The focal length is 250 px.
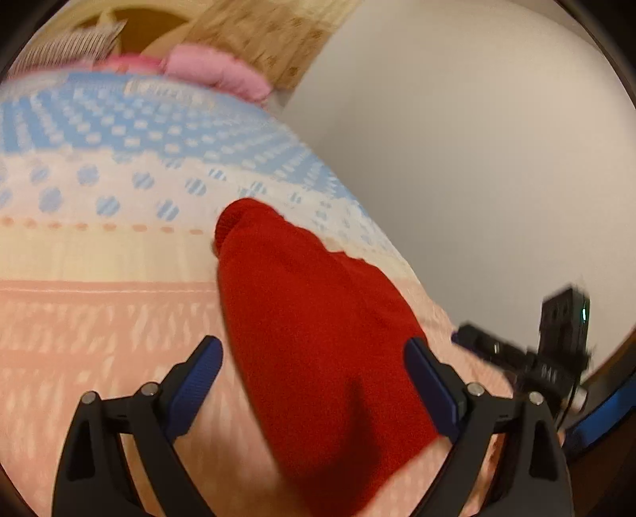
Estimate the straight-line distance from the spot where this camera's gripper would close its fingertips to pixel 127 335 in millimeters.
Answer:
138

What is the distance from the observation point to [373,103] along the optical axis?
1.417 m

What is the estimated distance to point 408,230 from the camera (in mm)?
1346

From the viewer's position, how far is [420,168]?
1248 mm

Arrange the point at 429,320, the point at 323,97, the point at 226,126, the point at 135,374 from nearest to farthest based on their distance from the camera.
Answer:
the point at 135,374 < the point at 429,320 < the point at 226,126 < the point at 323,97

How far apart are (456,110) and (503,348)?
1.514m

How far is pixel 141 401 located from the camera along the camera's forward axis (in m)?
0.062

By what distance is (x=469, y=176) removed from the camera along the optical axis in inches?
40.55

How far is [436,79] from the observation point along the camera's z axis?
104.2 cm

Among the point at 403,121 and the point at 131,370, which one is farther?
the point at 403,121

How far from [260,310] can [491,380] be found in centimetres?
53.3

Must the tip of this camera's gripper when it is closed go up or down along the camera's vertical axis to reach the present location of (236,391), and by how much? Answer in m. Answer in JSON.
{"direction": "down", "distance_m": 0.052}

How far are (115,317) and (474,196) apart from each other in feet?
4.645

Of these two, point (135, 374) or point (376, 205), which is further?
point (376, 205)

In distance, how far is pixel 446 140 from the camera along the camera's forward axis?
1096 mm

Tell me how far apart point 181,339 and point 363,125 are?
1.806 m

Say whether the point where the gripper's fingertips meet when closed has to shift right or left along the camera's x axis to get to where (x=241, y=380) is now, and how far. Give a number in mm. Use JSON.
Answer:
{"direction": "left", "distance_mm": 51}

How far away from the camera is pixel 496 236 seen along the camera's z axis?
0.957 metres

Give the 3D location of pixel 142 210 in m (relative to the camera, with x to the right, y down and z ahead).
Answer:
(-0.188, -0.070, 0.224)

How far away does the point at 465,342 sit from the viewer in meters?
0.164

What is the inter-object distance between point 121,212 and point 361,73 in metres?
2.008

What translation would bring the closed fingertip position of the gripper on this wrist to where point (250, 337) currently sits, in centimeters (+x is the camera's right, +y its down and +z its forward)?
(-4.3, 1.4, 4.2)

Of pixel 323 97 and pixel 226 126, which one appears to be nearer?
pixel 226 126

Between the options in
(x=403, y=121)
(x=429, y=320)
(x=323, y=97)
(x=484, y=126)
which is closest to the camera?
(x=429, y=320)

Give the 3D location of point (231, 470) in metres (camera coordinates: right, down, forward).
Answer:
(-0.051, 0.131, 0.115)

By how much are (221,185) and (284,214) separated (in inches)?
4.36

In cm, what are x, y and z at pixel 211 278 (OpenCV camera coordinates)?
(-9.3, 0.7, 22.0)
